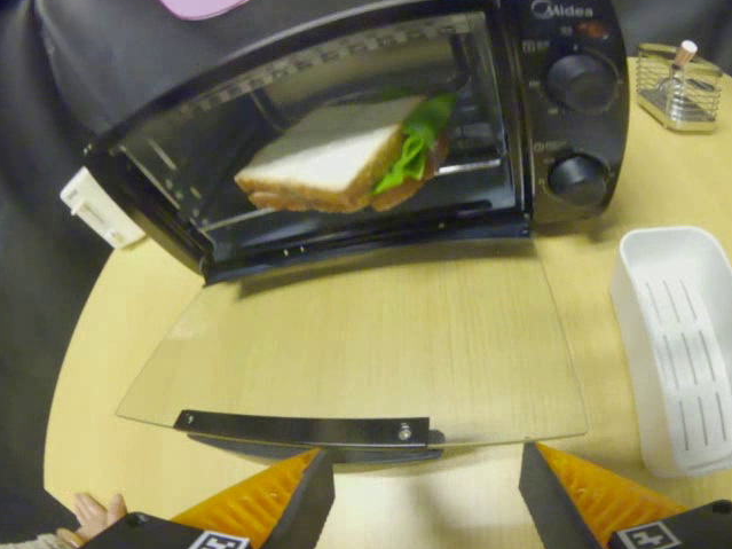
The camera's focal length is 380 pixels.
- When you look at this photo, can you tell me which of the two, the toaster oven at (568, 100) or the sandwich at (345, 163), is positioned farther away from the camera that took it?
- the sandwich
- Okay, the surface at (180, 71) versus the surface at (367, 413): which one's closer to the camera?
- the surface at (180, 71)
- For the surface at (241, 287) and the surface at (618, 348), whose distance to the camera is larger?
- the surface at (241, 287)
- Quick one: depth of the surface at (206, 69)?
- 16.5 centimeters
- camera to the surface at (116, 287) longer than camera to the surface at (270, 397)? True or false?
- true
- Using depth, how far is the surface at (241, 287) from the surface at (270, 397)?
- 12.4 centimeters
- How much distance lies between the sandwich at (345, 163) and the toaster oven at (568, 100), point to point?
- 12.2 centimeters
